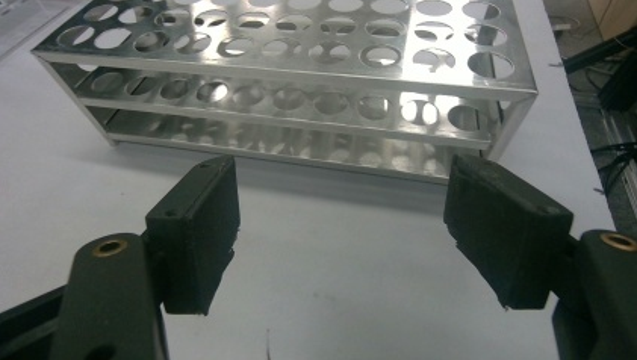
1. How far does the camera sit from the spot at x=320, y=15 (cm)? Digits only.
17.5
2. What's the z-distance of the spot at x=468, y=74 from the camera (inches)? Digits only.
5.4
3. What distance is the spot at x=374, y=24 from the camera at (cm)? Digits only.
16.8
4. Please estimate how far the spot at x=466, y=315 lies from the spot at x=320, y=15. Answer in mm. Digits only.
166
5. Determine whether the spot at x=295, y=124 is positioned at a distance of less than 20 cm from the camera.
Yep
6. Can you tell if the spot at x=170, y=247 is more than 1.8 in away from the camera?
Yep
